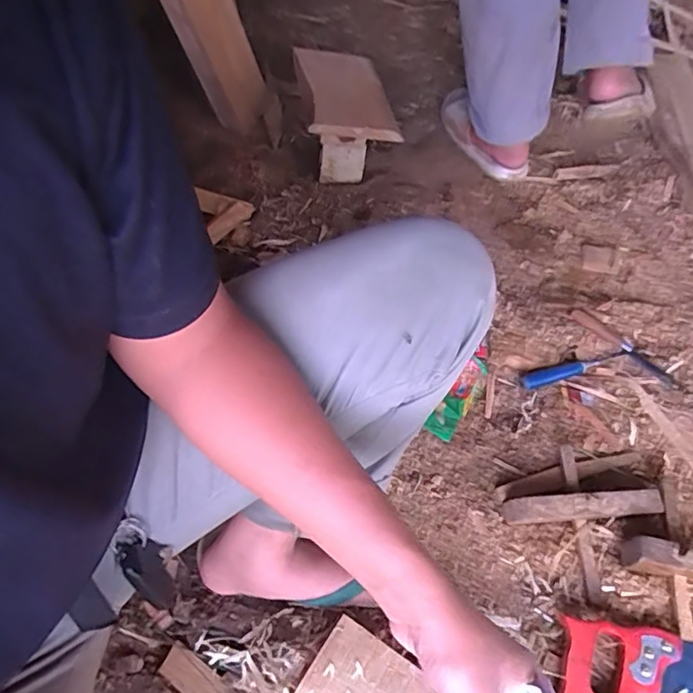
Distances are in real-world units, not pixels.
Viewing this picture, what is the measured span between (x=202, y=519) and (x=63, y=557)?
187mm

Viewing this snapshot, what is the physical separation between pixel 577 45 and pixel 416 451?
98.4 centimetres

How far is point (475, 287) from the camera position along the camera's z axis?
1.402 ft

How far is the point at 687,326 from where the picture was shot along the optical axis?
0.917 metres

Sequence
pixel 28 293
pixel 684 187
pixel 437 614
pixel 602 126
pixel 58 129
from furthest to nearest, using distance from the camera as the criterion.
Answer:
1. pixel 602 126
2. pixel 684 187
3. pixel 437 614
4. pixel 28 293
5. pixel 58 129

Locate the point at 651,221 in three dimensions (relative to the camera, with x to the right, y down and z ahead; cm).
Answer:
(59.9, -24.6, 107.6)

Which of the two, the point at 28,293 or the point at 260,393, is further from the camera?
the point at 260,393

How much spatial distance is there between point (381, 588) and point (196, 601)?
1.220 ft

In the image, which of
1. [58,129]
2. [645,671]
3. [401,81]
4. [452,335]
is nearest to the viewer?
[58,129]

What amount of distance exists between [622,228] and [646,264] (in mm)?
95

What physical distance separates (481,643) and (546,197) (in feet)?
3.181

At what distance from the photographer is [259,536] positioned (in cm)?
60.1

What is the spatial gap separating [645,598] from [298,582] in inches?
16.67

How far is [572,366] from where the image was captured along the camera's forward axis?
34.20 inches

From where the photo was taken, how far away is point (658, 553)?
2.094 ft

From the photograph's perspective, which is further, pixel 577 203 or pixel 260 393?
pixel 577 203

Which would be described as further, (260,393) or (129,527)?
(129,527)

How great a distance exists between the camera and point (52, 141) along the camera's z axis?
21.4cm

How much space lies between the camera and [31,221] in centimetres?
22.6

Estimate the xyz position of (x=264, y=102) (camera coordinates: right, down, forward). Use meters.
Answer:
(-0.179, -0.535, 1.201)

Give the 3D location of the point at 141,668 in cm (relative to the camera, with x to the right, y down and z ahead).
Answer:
(-23.4, 36.7, 62.5)

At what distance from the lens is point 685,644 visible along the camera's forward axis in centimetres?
63.2

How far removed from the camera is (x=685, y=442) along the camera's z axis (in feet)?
2.613
